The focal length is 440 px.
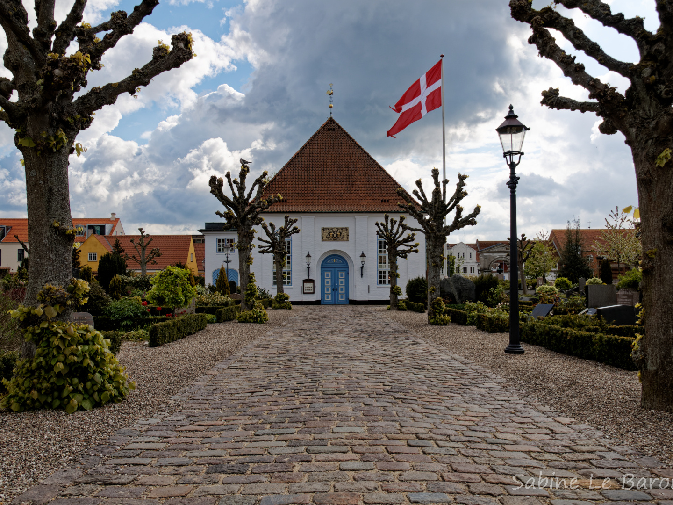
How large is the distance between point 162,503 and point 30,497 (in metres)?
0.95

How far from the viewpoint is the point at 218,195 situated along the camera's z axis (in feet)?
52.3

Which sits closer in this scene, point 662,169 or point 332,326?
point 662,169

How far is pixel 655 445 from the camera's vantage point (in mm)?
3995

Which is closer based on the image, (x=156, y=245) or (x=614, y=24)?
(x=614, y=24)

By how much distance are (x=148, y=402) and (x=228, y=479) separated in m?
2.72

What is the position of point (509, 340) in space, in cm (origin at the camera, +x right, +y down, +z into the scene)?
(385, 195, 985)

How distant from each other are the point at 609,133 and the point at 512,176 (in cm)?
360

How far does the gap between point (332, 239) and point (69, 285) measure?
23.7m

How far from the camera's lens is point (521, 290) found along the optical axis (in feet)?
105

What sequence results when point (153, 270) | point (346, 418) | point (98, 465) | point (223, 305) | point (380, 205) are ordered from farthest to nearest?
point (153, 270) → point (380, 205) → point (223, 305) → point (346, 418) → point (98, 465)

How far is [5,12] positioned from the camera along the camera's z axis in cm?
506

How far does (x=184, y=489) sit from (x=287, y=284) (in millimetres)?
25746

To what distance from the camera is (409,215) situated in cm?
2904

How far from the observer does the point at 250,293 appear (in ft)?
52.9

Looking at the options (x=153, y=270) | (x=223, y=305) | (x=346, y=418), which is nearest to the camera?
(x=346, y=418)

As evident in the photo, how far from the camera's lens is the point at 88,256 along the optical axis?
47.1m

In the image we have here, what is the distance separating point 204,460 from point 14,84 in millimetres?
5332

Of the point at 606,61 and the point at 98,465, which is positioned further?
the point at 606,61

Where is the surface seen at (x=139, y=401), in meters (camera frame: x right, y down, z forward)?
(-2.47, 1.88, 5.58)

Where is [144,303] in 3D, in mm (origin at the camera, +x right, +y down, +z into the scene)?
(-8031, 2124, 18577)

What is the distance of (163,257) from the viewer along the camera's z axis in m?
49.7

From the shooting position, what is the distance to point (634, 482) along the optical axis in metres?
3.31
